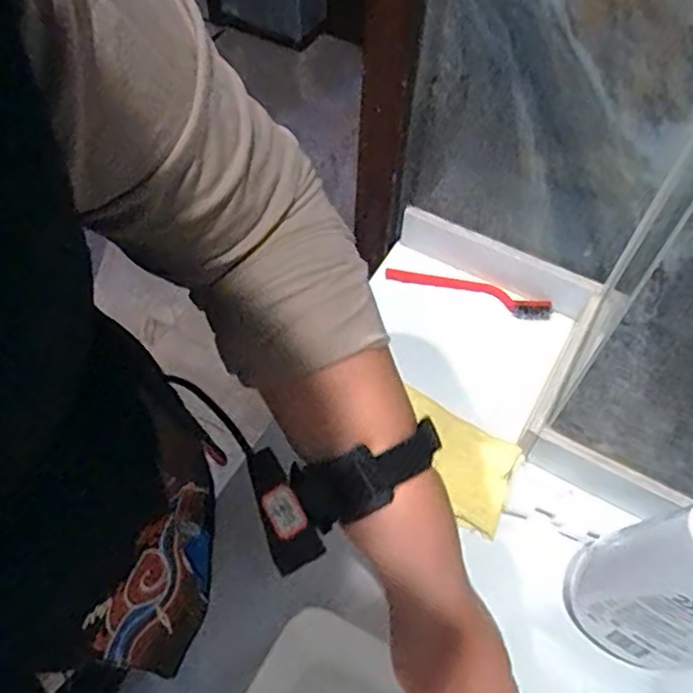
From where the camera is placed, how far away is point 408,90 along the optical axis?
1.778 feet

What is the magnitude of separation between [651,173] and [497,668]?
14.68 inches

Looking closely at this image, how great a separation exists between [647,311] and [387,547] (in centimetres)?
20.5

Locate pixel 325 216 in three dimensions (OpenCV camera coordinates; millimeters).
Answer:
(-12, -73, 366)

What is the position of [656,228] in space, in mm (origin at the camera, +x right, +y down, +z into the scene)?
(256, -98, 531)

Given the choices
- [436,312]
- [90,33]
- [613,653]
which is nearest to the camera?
[90,33]

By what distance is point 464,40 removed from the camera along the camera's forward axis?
48.6cm

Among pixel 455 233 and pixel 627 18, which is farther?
pixel 455 233

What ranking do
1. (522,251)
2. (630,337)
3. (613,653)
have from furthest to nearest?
(522,251), (613,653), (630,337)

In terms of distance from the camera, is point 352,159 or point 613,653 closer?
point 613,653

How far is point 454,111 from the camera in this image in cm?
54.3

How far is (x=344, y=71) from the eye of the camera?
56.8cm

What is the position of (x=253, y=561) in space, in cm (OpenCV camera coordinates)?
(-7.1, 16.5, 50.1)

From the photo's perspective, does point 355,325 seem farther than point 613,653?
No

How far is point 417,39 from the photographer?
50.5 cm

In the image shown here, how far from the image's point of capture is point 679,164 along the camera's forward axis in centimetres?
47.8

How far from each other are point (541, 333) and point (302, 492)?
1.857 ft

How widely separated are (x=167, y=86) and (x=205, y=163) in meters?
0.040

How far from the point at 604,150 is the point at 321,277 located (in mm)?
286

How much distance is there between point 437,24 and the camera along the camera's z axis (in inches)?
19.19

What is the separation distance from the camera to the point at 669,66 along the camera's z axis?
43.6 cm

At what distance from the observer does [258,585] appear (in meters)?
0.494

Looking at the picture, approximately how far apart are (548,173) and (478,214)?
84 millimetres
